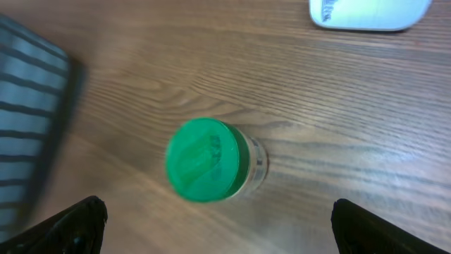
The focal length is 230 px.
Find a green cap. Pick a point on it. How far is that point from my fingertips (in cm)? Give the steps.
Where the fingertips would meet: at (222, 210), depth ≈ 9.5 cm
Green cap: at (207, 152), depth ≈ 17.5 cm
Forward = object depth − fingertip depth = 17.5 − 9.5 = 8.0 cm
Right of the fingertips ≈ -1.2 cm
Down from the fingertips ≈ -1.5 cm
Total distance = √(forward² + right² + down²) = √(8.0² + (-1.2)² + (-1.5)²) = 8.2 cm
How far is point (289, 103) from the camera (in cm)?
24.0
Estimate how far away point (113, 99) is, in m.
0.358
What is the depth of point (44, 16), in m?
0.510
